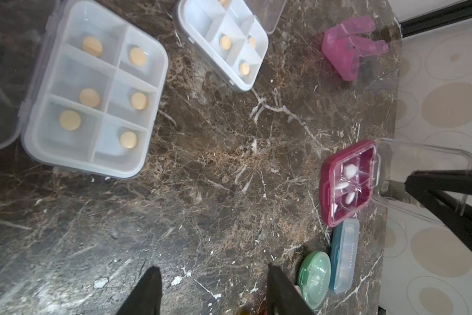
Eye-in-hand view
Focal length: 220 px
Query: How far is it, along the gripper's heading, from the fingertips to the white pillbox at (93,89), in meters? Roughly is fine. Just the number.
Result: 0.08
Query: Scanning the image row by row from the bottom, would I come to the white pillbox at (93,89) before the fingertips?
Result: no
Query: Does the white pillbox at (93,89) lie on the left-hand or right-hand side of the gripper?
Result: left
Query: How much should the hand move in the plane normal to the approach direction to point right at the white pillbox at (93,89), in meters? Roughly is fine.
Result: 0.08 left and 0.06 up
